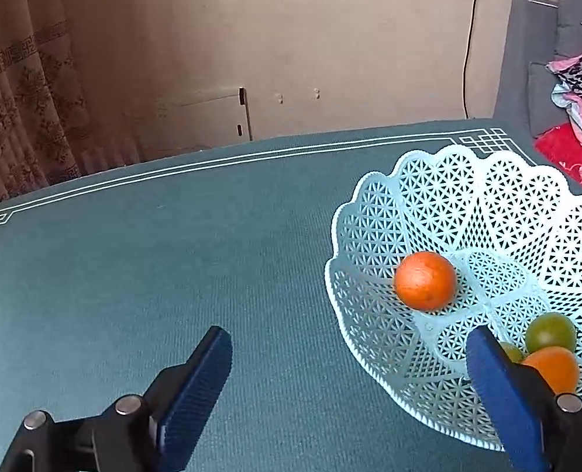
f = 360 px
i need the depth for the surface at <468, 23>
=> roughly 45.5 in
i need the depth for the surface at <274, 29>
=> roughly 43.8 in
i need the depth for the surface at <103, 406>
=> roughly 7.7 in
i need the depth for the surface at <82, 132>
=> roughly 43.9 in
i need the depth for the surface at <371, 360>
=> roughly 6.2 in
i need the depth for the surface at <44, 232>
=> roughly 12.9 in
